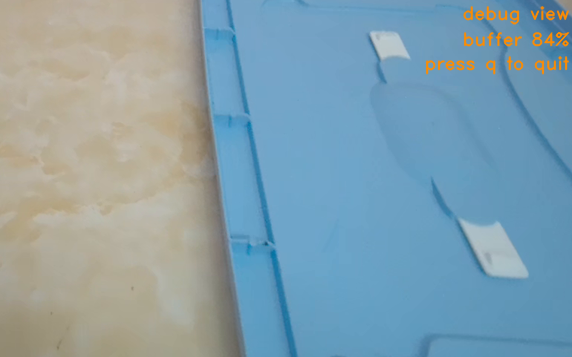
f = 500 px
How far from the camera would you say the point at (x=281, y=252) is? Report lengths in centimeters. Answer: 24.3
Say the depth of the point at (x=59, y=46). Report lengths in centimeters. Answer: 29.3
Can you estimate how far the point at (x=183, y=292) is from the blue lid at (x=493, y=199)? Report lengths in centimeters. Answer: 16.2
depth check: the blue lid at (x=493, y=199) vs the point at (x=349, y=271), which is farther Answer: blue lid at (x=493, y=199)
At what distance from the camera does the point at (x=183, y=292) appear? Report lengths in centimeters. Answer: 22.4
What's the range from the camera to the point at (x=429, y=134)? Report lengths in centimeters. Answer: 31.7
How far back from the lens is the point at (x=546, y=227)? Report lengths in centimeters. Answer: 29.7
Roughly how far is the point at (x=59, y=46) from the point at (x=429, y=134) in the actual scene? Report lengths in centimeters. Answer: 22.2
